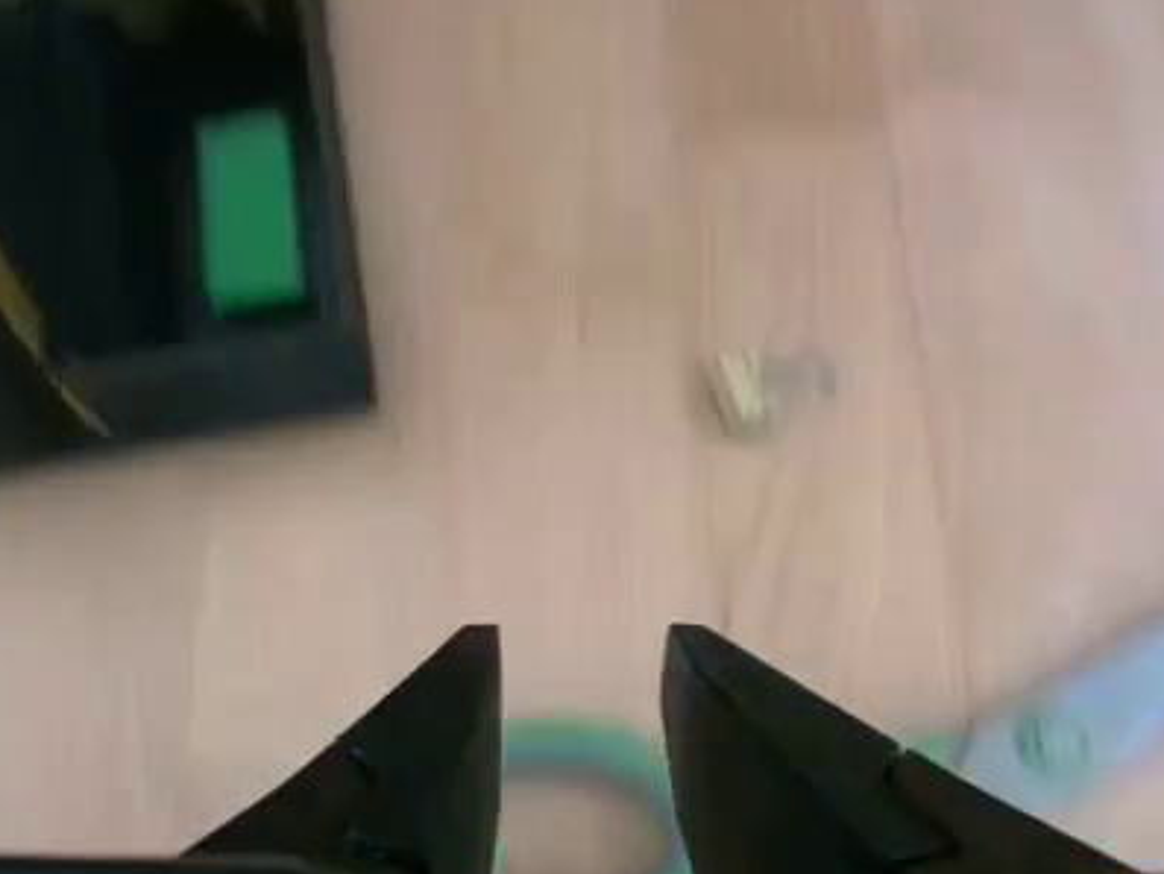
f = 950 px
gripper opening for the green block at (244, 209) ... 0.8 inches
the tiny scrap at (749, 388) ↔ the green block at (244, 209) distance ... 4.3 inches
